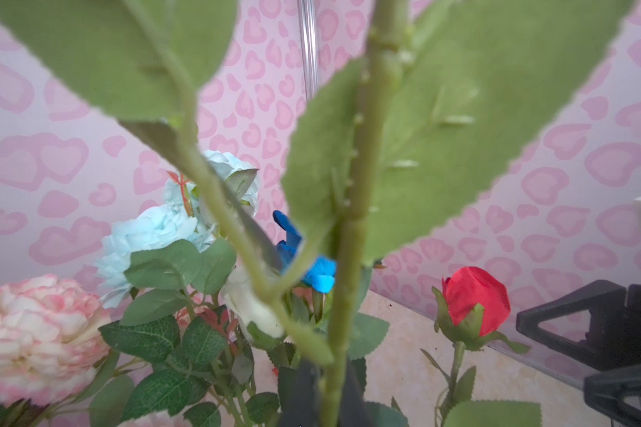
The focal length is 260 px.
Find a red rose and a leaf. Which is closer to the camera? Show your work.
Red rose: at (470, 288), depth ≈ 22.3 cm
Leaf: at (149, 341), depth ≈ 17.5 cm
Comparison: 17.5 < 22.3
Closer to the camera: leaf
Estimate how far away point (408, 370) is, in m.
0.573
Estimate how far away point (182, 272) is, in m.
0.162
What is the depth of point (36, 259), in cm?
41.1
